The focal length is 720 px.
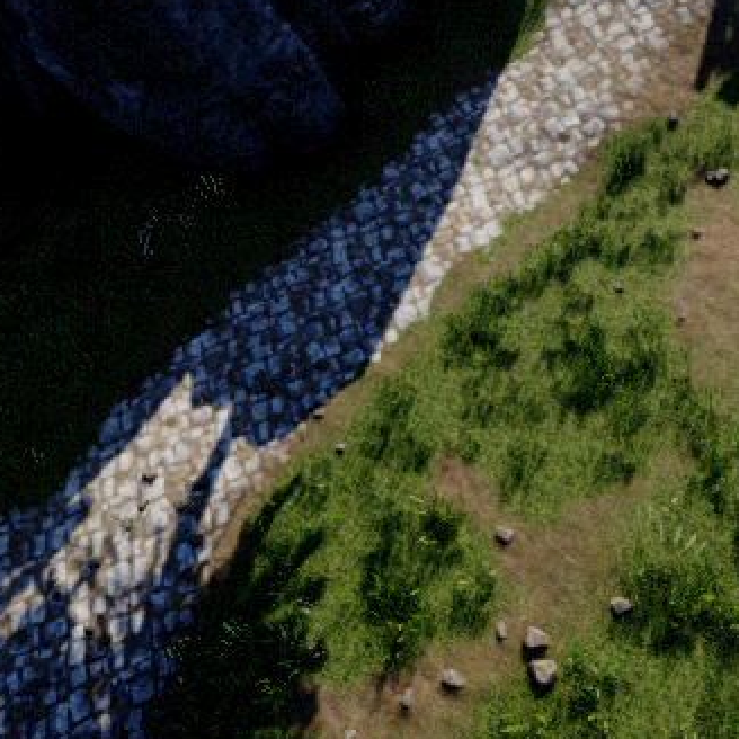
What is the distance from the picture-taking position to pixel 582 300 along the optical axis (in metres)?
11.7

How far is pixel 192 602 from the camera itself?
1064 centimetres

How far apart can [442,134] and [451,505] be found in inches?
309

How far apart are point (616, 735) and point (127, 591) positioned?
23.4 feet

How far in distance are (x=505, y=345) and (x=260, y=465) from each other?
4387mm

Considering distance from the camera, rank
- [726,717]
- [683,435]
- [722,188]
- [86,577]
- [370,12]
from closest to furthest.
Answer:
1. [726,717]
2. [683,435]
3. [86,577]
4. [722,188]
5. [370,12]

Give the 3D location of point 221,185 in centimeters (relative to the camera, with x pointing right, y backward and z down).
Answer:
(-313, -1540, -390)

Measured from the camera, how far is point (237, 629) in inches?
404

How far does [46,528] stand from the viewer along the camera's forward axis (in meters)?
12.0

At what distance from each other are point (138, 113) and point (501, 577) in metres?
10.6

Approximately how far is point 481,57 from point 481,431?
8618mm

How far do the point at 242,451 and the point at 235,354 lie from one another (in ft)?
6.46

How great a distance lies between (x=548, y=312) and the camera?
11719mm

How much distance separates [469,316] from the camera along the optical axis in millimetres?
12060

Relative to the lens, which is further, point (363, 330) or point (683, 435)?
point (363, 330)

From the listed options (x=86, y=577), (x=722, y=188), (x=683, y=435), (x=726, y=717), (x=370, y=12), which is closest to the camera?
(x=726, y=717)

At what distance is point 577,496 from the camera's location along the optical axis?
1002 centimetres

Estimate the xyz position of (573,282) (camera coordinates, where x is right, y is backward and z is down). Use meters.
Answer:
(3.39, -11.90, -1.43)

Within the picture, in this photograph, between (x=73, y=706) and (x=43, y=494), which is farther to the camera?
(x=43, y=494)

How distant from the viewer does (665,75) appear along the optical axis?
1327 cm

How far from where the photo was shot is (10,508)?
1233 cm

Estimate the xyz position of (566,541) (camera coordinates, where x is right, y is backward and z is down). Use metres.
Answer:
(2.69, -9.75, 2.34)

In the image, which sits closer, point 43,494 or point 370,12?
point 43,494
